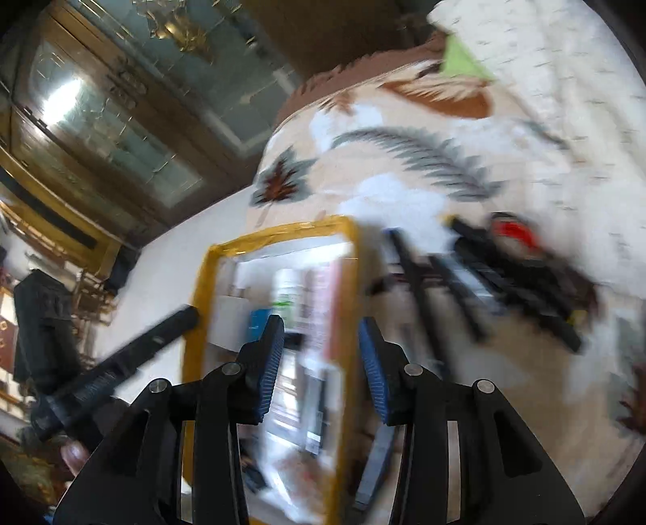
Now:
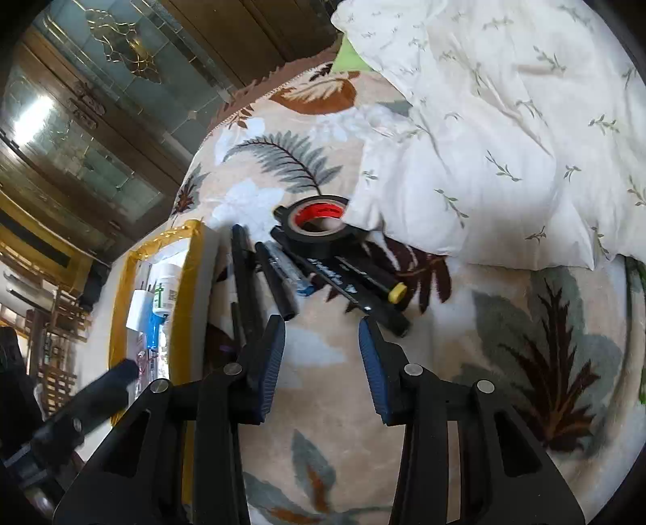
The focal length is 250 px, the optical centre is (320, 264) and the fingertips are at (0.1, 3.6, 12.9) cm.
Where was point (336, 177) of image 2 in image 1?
[507, 193]
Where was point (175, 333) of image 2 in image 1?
[336, 357]
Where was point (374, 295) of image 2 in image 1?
[562, 317]
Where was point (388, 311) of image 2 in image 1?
[570, 332]
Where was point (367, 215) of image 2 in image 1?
[571, 245]
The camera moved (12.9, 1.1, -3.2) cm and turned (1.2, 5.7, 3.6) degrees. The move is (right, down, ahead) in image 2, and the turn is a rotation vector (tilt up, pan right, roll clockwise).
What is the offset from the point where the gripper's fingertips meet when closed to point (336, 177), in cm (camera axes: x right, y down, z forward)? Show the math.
Match in image 1: (507, 193)
Lens distortion: too large to triangulate
Estimated depth ~ 22.3 cm
Right of the camera ~ 1.5 cm
Down from the camera ~ -8.1 cm
Offset = (right, down, depth) - fingertips = (1.5, -8.1, 22.3) - (0.1, 3.6, 12.9) = (1.4, -11.7, 9.4) cm
Between the fingers? no
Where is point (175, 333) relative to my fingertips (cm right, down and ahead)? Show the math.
Match in image 1: (336, 357)
Lens distortion: too large to triangulate
Estimated depth ~ 18.0 cm
Right of the camera ~ -12.4 cm
Down from the camera ~ 5.9 cm
Offset = (right, down, depth) - fingertips = (-12.4, 5.9, 18.0) - (0.1, 3.6, 12.9) = (-12.5, 2.3, 5.1) cm
Between the fingers? no
